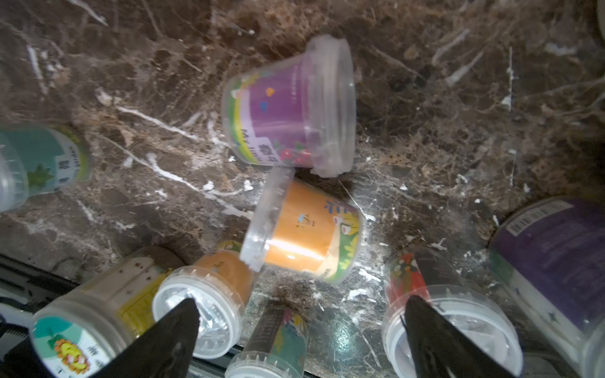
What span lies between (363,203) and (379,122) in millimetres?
60

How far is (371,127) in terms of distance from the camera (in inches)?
6.08

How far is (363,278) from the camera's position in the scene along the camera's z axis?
0.629ft

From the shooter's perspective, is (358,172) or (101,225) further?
(101,225)

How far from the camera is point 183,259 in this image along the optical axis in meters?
0.229

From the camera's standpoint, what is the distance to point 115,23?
169 mm

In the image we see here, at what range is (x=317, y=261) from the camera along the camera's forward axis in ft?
0.417

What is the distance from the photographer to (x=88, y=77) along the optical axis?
18.8cm

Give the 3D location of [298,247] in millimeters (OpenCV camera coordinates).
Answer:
(-1, 33, 124)

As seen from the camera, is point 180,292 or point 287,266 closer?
point 287,266

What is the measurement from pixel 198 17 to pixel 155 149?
0.364 feet

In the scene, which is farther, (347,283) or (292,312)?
(292,312)

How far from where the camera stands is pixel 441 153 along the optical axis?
0.150m

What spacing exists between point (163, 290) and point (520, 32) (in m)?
0.274

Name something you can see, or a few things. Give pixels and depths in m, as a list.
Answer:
- orange cup (304, 235): 0.124 m
- purple-labelled jar (549, 249): 0.122 m
- purple cup (287, 108): 0.105 m

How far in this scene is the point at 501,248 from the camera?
0.486 ft

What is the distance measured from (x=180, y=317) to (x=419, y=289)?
0.405 feet

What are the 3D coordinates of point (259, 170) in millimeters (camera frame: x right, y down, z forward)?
(-36, -14, 181)
